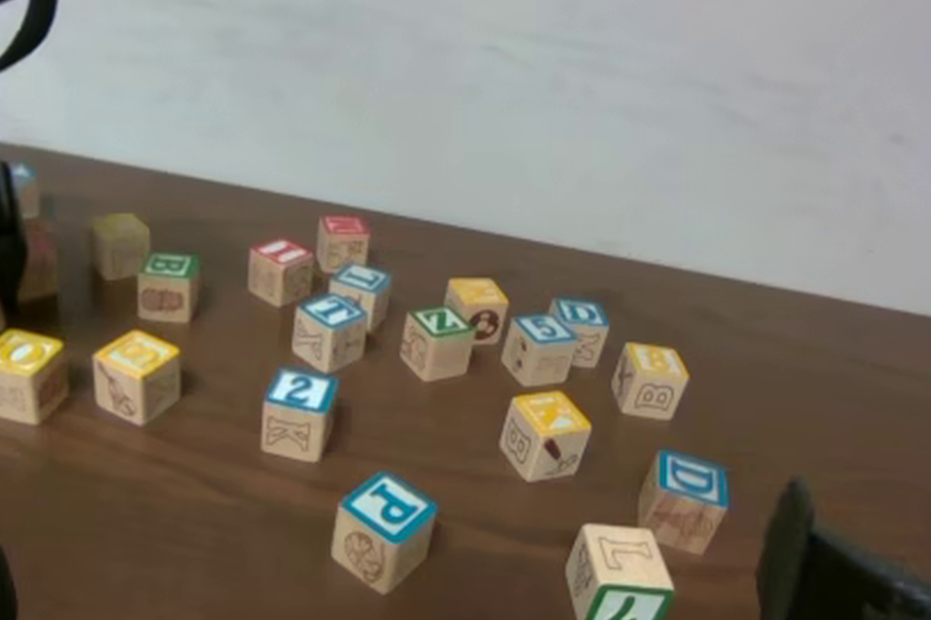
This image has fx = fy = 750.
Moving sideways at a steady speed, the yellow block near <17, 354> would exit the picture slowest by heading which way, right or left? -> right
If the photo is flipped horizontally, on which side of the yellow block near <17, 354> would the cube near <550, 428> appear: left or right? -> left
